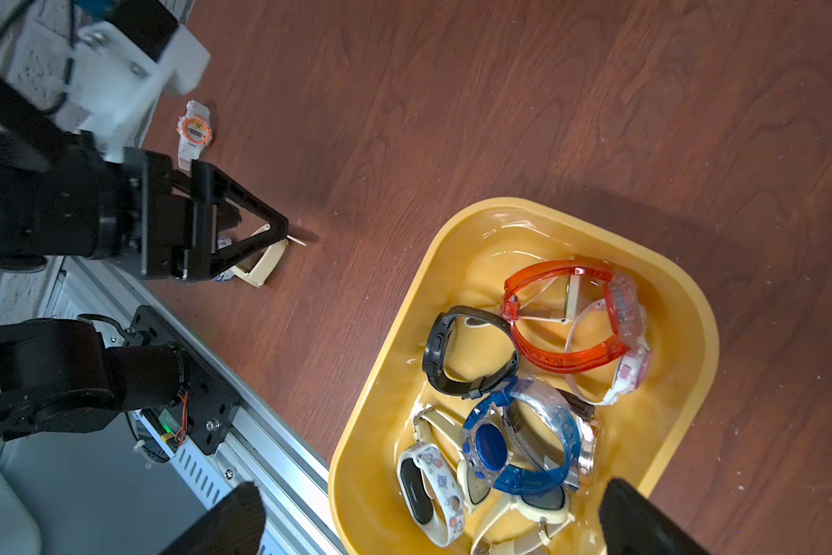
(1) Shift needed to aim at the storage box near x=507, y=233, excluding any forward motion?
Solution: Right: 2.0 inches and up: 0.7 inches.
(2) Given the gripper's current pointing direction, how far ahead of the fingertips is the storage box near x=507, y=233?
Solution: Around 7.2 inches.
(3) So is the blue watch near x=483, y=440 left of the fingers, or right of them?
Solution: Right.
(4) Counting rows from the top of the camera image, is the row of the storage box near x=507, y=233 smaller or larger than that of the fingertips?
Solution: Smaller.
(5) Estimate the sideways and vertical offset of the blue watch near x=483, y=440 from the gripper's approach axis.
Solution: Right: 1.3 inches and down: 3.8 inches.
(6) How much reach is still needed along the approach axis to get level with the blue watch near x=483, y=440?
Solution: Around 4.5 inches.
